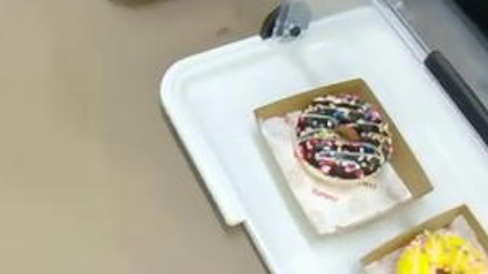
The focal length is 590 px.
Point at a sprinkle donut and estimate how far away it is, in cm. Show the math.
Location: (342, 135)
Endpoints: (295, 138), (391, 138)
Size in pixels = 391 - 295 = 96 px
Real size ~ 9.2 cm
Depth = focal length * real size / size in pixels = 590 * 9.2 / 96 = 56.5 cm
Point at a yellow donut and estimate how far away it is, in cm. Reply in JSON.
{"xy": [440, 260], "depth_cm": 49.8}
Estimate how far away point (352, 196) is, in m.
0.554
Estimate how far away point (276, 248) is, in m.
0.514
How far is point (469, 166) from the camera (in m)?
0.591
